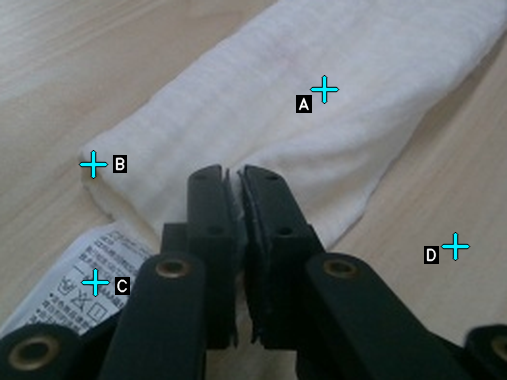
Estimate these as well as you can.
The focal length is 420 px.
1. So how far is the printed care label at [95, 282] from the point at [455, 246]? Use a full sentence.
The segment joining the printed care label at [95, 282] and the point at [455, 246] has a length of 0.104 metres.
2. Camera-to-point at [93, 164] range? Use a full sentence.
The range from the camera to the point at [93, 164] is 0.105 metres.
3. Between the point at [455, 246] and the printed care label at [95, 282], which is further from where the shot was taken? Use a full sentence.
From the camera's viewpoint, the farther of the printed care label at [95, 282] and the point at [455, 246] is the point at [455, 246].
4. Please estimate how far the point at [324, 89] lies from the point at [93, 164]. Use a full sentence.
The real-world distance between the point at [324, 89] and the point at [93, 164] is approximately 0.084 metres.
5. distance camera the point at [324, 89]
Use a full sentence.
Along the camera's viewing axis, the point at [324, 89] is 0.148 metres out.
